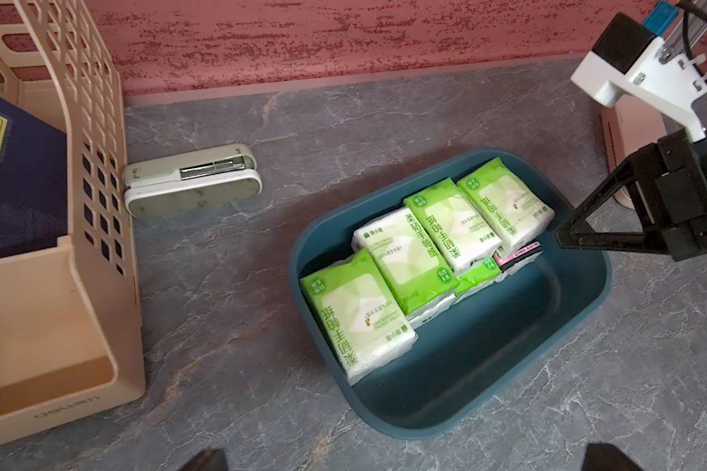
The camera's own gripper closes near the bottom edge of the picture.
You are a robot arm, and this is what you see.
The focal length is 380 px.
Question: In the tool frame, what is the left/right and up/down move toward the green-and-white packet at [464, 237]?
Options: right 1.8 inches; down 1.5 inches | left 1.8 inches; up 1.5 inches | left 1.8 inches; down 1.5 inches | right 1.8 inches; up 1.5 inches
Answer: right 1.8 inches; down 1.5 inches

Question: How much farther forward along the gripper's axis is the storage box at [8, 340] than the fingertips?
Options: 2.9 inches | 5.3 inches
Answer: 5.3 inches

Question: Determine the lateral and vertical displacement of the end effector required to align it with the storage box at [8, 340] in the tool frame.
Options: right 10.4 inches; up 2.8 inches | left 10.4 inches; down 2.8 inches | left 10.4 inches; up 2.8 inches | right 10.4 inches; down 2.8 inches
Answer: left 10.4 inches; down 2.8 inches

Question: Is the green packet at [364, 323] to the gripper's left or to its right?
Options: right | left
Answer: left

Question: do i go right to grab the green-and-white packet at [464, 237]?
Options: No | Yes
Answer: Yes

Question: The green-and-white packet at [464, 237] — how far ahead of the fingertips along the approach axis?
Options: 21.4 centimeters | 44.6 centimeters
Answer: 21.4 centimeters

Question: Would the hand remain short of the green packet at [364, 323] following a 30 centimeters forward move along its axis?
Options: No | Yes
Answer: No

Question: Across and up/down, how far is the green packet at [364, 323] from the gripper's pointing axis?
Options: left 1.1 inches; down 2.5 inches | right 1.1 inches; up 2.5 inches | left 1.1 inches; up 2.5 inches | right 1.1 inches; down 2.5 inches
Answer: left 1.1 inches; down 2.5 inches

